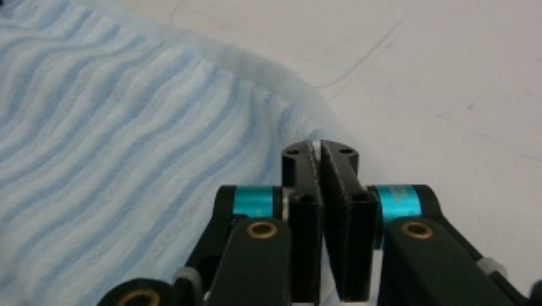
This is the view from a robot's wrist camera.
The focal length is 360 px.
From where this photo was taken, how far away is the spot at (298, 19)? 22.4 cm
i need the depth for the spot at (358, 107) 17.6 cm
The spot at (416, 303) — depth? 5.7 cm
